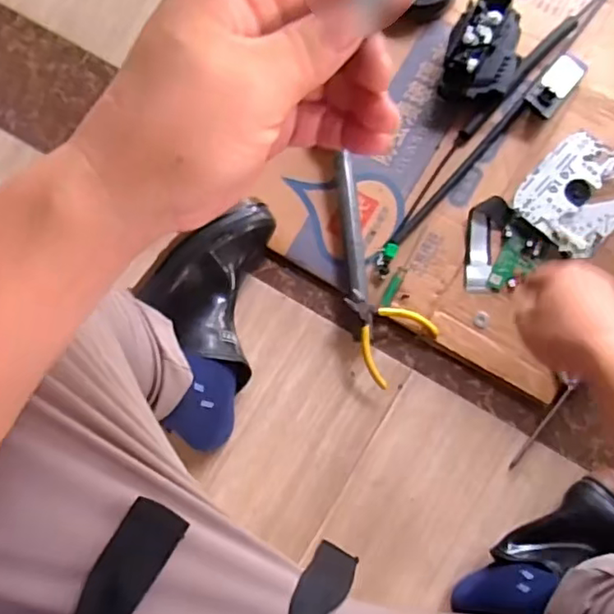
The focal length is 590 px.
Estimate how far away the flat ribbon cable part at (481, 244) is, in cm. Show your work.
Edge pixels: (494, 195), (467, 291)
Actual size ≈ 11.9 cm
Size in the image = √((494 - 467)² + (291 - 195)²) = 100 px
Distance from the camera = focal length · actual size / size in the image = 590 · 11.9 / 100 = 70.2 cm
